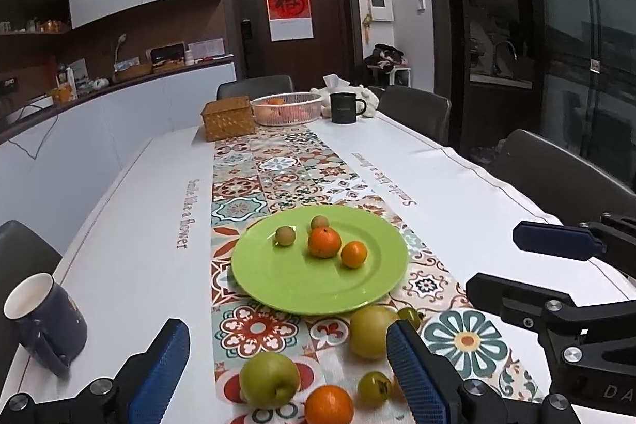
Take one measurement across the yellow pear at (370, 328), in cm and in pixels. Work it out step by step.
True size ≈ 4.8 cm
Edge pixels: (361, 357), (378, 305)
Size in pixels = √((378 - 361)² + (357 - 305)²) = 55 px
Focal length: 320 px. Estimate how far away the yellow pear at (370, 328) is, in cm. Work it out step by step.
Depth = focal length · true size / size in pixels = 320 · 4.8 / 55 = 27.9 cm
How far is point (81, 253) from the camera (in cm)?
48.2
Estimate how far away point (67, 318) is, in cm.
28.5
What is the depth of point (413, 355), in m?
0.091
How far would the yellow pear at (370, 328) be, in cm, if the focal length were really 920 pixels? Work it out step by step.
Depth = focal length · true size / size in pixels = 920 · 4.8 / 55 = 80.3 cm
